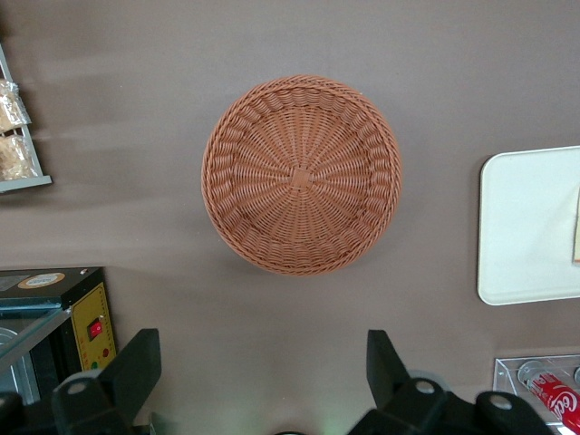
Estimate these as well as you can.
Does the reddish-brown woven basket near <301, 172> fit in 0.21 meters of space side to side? No.
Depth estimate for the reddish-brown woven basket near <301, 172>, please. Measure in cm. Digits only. 55.3
